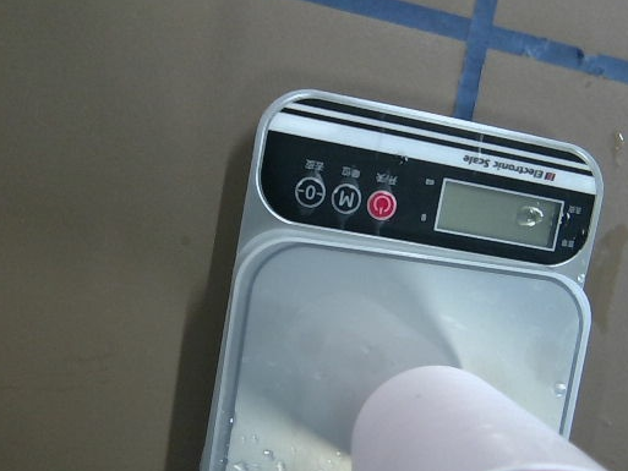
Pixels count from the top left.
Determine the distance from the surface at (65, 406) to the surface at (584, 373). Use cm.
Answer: ~23.5 centimetres
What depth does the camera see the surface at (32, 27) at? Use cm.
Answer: ~21.9 centimetres
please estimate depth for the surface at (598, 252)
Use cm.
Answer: ~26.5 centimetres
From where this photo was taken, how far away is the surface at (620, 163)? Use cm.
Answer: ~26.3 centimetres
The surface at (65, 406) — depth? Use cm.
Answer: ~23.4 centimetres
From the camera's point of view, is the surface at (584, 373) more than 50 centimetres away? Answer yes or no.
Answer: no
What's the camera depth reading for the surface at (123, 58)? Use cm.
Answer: ~22.5 centimetres
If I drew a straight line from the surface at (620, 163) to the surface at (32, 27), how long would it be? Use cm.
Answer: ~25.7 centimetres
